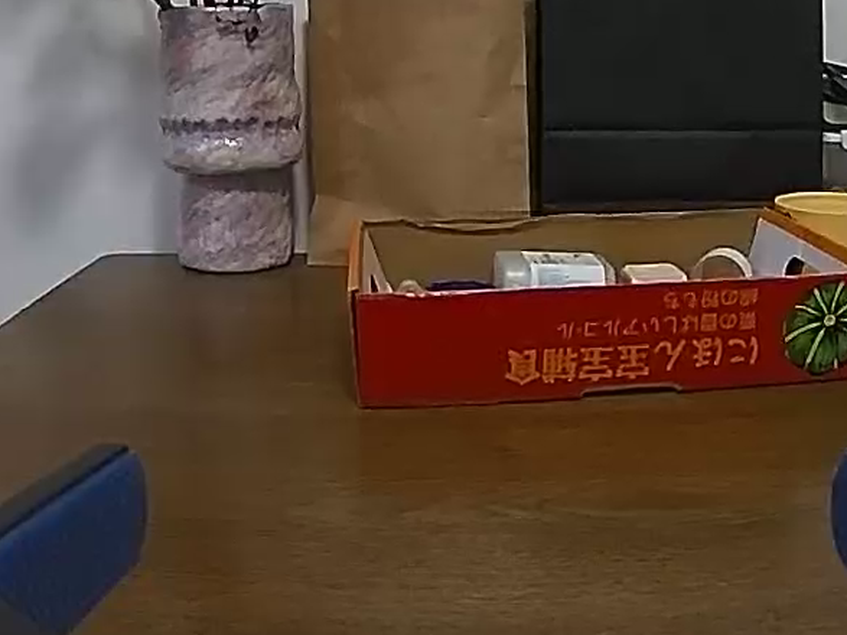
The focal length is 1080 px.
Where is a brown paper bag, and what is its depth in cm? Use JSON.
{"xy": [416, 91], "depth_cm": 98.4}
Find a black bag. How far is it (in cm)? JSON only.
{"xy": [680, 55], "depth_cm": 93.2}
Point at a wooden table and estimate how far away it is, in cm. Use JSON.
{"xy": [355, 524], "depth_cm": 47.6}
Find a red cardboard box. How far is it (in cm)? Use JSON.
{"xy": [615, 344], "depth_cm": 62.8}
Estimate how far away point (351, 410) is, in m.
0.624
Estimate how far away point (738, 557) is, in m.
0.433
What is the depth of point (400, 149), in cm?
98.7
